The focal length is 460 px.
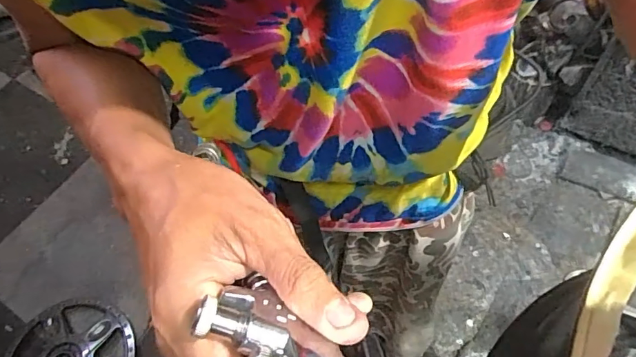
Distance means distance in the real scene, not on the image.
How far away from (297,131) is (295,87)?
53 mm

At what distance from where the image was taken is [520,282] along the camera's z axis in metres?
1.285

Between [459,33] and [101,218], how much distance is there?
1467 millimetres

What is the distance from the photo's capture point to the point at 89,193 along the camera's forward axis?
151.3cm

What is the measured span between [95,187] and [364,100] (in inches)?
55.97

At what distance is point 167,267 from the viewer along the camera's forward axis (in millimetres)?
186

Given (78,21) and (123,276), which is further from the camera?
(123,276)

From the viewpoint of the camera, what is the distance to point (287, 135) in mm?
390

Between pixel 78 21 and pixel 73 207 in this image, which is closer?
pixel 78 21

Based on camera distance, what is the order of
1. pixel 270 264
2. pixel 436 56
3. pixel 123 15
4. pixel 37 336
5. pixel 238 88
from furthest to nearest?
1. pixel 37 336
2. pixel 238 88
3. pixel 123 15
4. pixel 436 56
5. pixel 270 264

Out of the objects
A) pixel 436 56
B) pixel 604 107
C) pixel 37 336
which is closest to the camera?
pixel 436 56

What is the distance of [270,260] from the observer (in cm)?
19.1

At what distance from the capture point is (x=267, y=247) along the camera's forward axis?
0.193 meters

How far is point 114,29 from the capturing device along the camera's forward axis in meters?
0.319

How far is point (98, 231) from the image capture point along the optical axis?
1449 millimetres

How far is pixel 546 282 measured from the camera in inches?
50.10

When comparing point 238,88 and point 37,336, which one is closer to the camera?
point 238,88

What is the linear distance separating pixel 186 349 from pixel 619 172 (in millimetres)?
1577

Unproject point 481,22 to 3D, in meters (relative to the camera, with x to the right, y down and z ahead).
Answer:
(0.094, -0.090, 0.269)

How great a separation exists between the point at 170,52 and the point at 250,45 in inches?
2.71

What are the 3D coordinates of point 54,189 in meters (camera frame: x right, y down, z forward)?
(-0.881, 0.036, 1.492)

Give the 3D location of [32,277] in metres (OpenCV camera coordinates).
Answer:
(-0.865, 0.300, 1.345)

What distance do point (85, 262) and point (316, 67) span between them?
1348 mm
